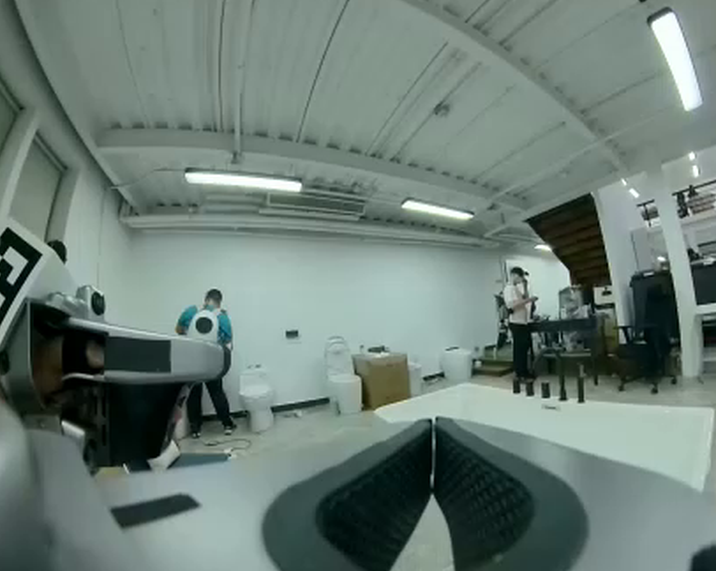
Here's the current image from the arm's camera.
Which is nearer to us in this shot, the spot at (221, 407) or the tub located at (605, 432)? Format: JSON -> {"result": "tub located at (605, 432)"}
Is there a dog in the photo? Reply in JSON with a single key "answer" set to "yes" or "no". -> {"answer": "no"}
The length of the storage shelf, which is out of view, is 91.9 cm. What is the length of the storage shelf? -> The storage shelf is 91.9 cm long.
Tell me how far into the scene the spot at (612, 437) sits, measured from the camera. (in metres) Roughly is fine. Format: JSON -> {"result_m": 0.7}
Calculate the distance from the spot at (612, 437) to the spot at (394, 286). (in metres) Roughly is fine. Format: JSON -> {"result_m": 4.0}
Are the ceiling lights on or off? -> switched on
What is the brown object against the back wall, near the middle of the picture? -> a brown box
